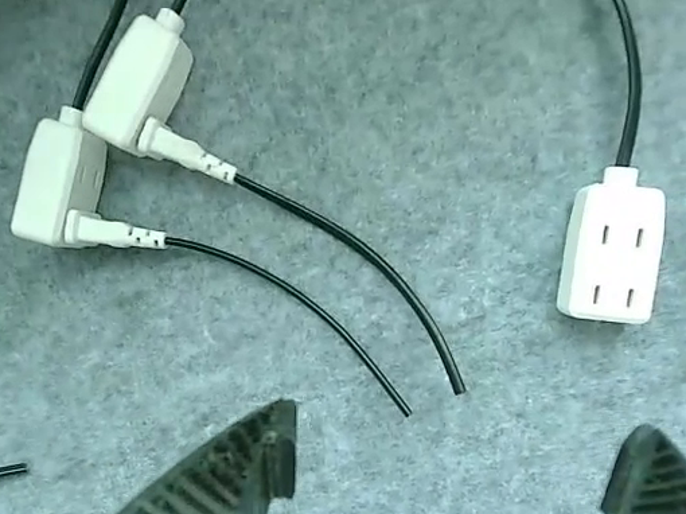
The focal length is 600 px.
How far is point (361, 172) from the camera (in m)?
0.251
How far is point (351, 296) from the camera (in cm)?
25.6
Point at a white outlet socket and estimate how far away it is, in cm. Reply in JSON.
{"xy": [612, 253], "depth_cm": 22.0}
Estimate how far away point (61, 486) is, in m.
0.287
